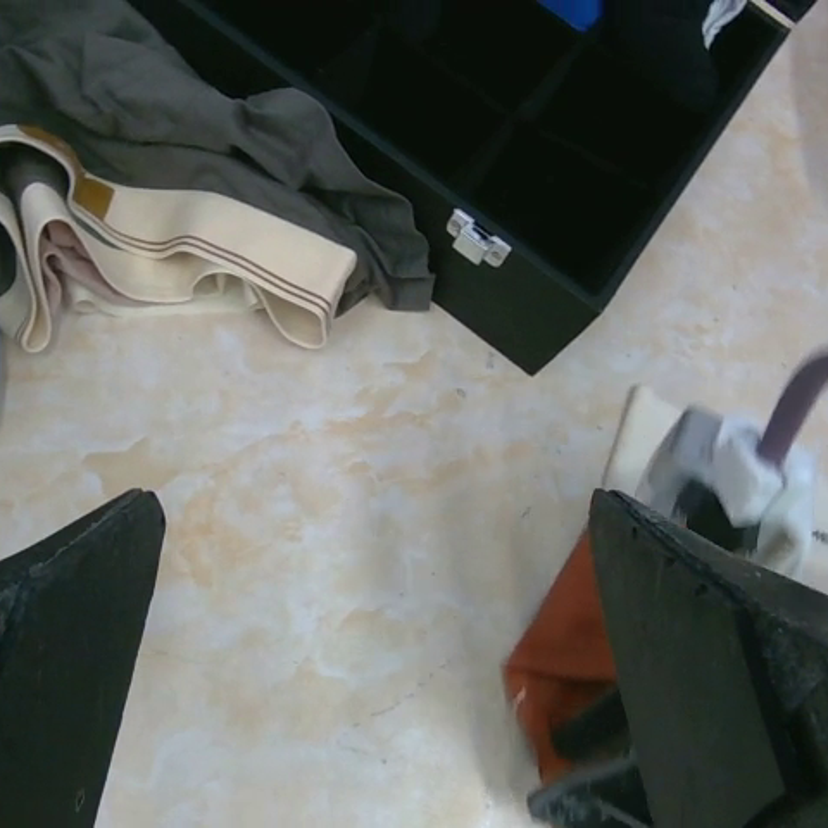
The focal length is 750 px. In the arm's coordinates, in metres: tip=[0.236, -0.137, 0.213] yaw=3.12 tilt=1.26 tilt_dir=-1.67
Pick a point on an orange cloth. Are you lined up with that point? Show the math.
Orange cloth: at (561, 663)
Where the gripper would land if lowered straight down: (270, 619)
Offset right in the image ≈ 0.126 m
Offset up in the image ≈ -0.017 m
Image right, in the arm's axes = (cos(yaw), sin(yaw)) = (cos(3.12), sin(3.12)) = (-1.000, 0.022)
Image up, in the arm's axes = (-sin(yaw), cos(yaw)) = (-0.022, -1.000)
Move = offset right × image right + offset up × image up = 0.126 × (-1.000, 0.022) + (-0.017) × (-0.022, -1.000) = (-0.126, 0.020) m
New position = tip + move = (0.236, -0.137) + (-0.126, 0.020) = (0.110, -0.117) m
Distance to move = √((-0.126)² + 0.020²) = 0.128 m
Lined up (within 0.02 m)? 0.128 ≥ 0.02, so no
